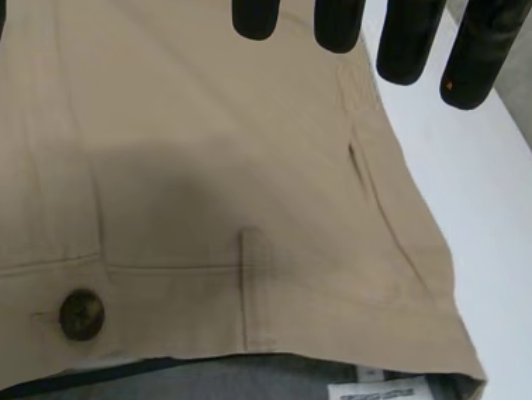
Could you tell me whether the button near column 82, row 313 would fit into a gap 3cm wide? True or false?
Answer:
True.
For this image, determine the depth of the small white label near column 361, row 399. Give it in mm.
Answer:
295mm.
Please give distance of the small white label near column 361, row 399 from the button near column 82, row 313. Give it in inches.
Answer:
6in.
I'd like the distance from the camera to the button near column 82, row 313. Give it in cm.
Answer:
23cm.
